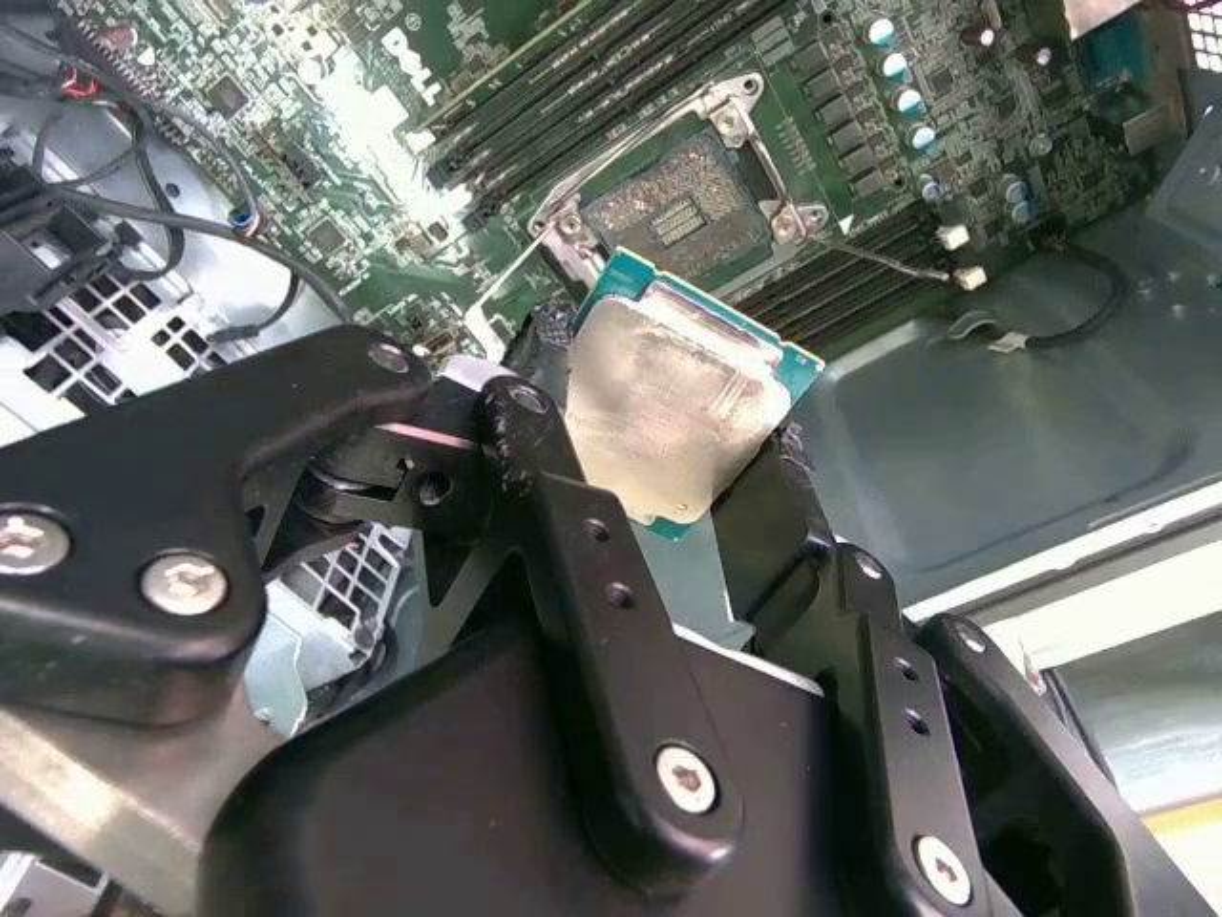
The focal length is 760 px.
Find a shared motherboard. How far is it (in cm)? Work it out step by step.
Pixel: (455, 153)
Opposite edges: (254, 178), (1146, 178)
Size in the image = 1146 - 254 = 892 px
True size: about 34.3 cm
Distance from the camera = focal length * true size / size in the image = 760 * 34.3 / 892 = 29.2 cm
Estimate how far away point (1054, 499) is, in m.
0.224
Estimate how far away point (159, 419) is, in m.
0.075
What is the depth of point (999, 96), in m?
0.271
